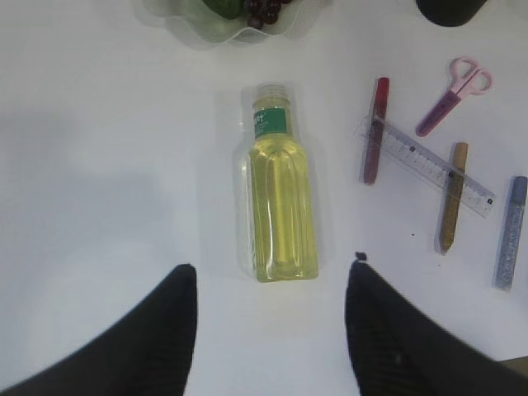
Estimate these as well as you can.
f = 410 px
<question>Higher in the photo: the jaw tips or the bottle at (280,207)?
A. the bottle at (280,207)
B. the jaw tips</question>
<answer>A</answer>
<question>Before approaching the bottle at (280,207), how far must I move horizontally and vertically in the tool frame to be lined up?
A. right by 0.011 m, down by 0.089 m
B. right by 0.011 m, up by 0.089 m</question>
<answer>A</answer>
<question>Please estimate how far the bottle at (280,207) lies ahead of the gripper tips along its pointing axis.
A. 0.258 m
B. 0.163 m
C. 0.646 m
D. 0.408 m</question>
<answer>A</answer>
